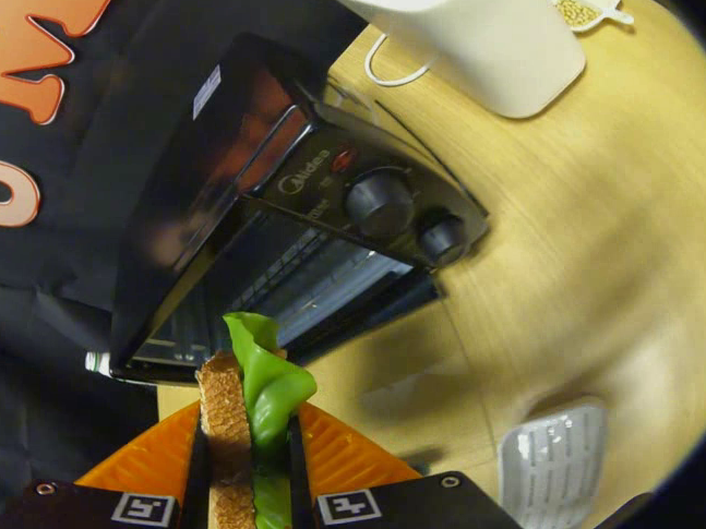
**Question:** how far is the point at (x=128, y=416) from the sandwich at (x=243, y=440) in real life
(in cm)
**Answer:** Roughly 101 cm

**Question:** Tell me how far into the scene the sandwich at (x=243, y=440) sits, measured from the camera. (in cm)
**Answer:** Roughly 11 cm

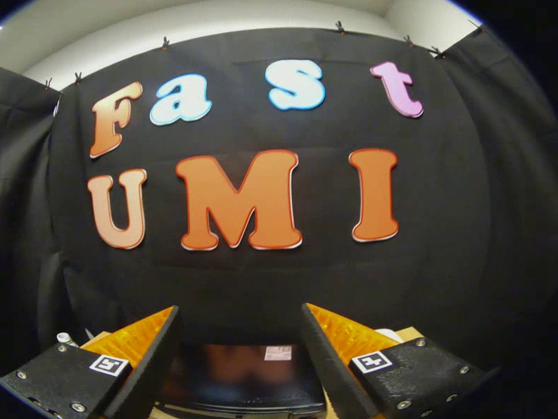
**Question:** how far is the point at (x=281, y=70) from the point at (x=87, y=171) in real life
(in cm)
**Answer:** Roughly 81 cm

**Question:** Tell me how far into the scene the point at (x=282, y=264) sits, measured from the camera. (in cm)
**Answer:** Roughly 63 cm

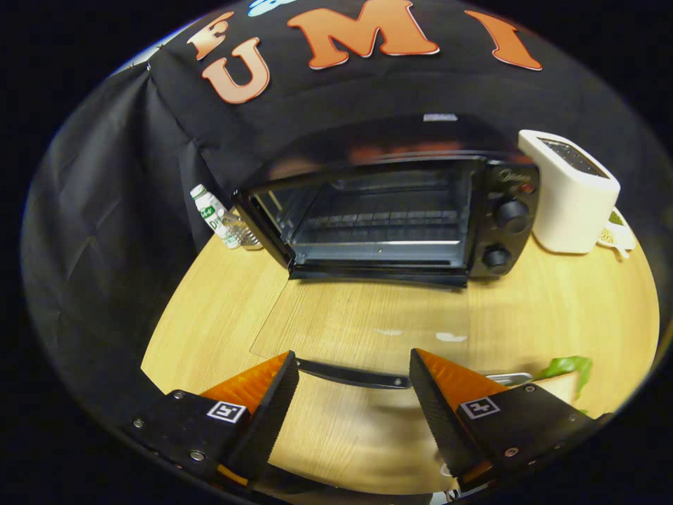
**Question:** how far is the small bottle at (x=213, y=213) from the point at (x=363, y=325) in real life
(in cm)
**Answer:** Roughly 38 cm

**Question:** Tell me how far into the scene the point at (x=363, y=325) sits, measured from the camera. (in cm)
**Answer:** Roughly 26 cm

